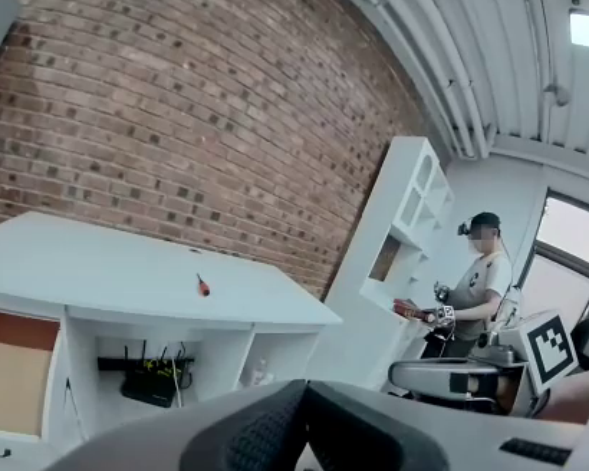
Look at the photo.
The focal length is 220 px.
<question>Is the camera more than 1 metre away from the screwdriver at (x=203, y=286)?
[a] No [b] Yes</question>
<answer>a</answer>
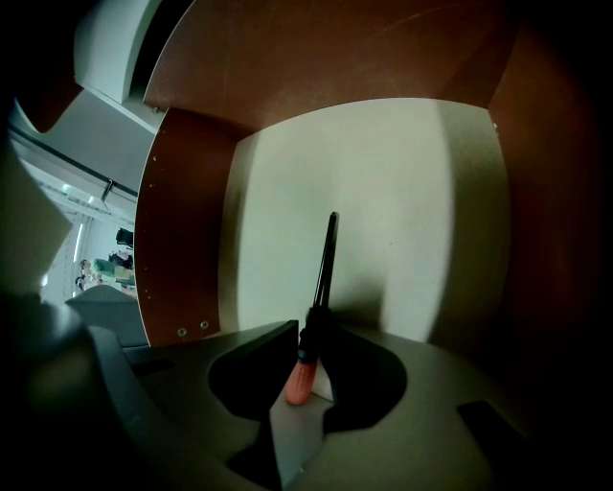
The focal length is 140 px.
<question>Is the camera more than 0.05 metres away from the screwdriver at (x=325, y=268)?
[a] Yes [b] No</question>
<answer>a</answer>
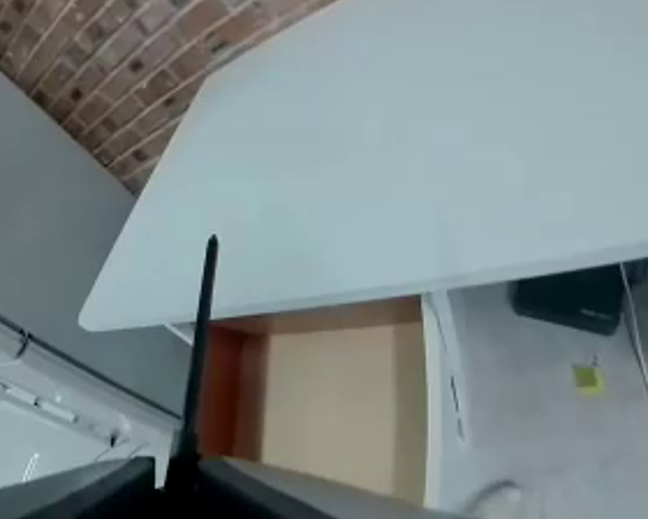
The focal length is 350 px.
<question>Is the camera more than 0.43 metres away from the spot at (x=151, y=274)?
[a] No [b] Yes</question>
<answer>a</answer>
